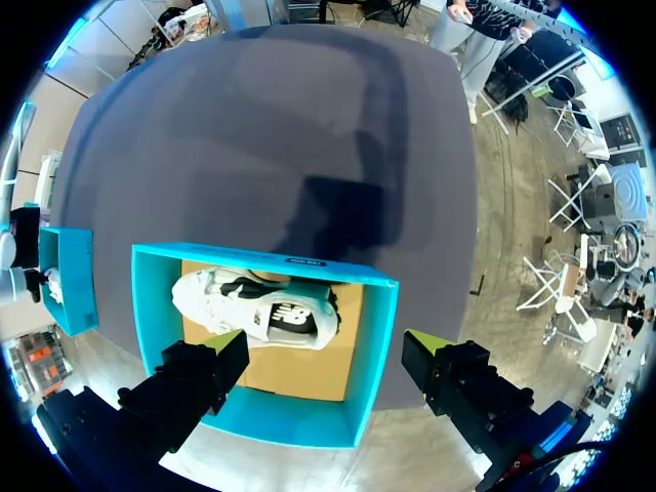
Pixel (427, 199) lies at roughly 15 in from the camera.
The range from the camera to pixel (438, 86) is 14 in.
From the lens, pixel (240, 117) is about 14 in away.
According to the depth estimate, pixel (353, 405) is 12 in from the camera.
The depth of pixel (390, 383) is 15 in.
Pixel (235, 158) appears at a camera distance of 14 in.
